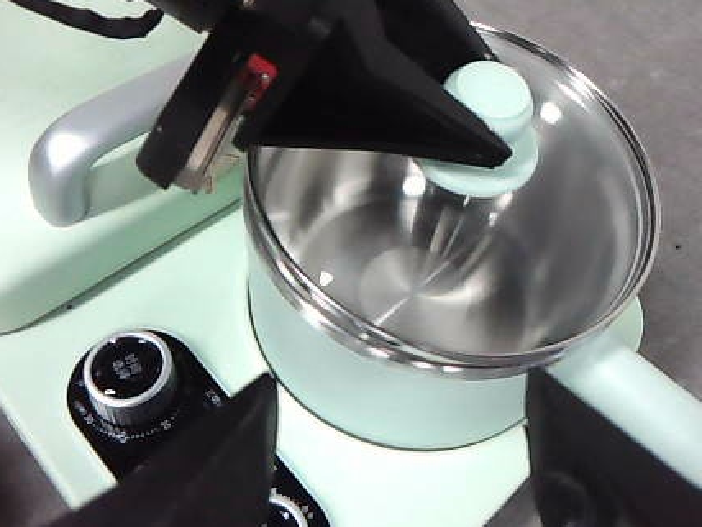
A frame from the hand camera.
### So is the small steamer near (355, 366) left of the fingers, or right of them? Format: JSON
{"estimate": "left"}

### is the gripper right of the lid near (586, 169)
Format: JSON
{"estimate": false}

### In gripper-forward terms, how far away is the lid near (586, 169) from the tips in centimetres? Format: JSON
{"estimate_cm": 18.6}

